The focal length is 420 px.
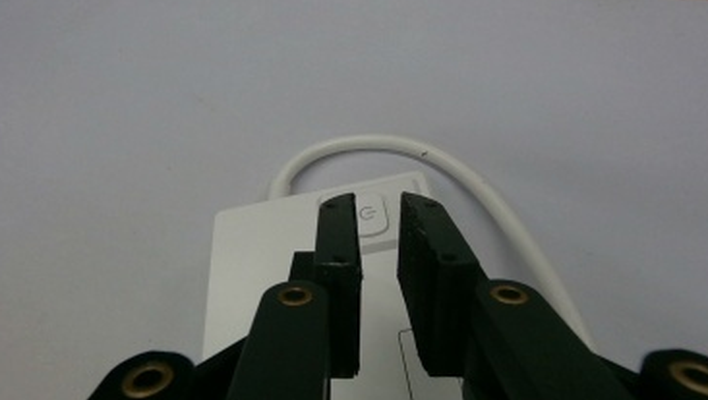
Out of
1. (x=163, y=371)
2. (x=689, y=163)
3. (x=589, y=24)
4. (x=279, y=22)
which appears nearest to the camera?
(x=163, y=371)

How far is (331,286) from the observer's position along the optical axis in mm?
78

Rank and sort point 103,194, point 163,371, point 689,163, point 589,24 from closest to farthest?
point 163,371 → point 689,163 → point 103,194 → point 589,24

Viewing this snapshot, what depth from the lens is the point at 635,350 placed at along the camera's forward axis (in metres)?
0.135

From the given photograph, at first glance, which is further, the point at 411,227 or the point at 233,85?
the point at 233,85

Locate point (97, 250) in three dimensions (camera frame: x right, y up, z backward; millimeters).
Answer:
(-121, -24, -194)

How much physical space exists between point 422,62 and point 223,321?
0.177m

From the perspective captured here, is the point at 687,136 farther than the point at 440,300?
Yes

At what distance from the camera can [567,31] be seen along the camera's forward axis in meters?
0.238

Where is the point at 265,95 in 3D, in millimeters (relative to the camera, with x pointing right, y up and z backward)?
(-52, 61, -245)

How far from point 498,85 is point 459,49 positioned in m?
0.039

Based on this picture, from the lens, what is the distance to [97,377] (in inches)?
6.16

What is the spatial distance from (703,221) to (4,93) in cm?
41.7

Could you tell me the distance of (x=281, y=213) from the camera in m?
0.160

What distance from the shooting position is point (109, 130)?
249 millimetres

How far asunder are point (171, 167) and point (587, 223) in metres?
0.197

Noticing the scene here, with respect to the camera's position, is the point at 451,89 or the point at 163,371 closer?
the point at 163,371

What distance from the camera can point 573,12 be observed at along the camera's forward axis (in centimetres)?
24.7

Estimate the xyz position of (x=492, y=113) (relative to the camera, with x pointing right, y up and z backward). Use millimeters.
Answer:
(68, 43, -208)

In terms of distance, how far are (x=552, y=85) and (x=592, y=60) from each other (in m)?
0.029

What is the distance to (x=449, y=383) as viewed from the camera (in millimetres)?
115

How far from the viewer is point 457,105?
21.5cm

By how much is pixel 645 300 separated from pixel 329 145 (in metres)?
0.140
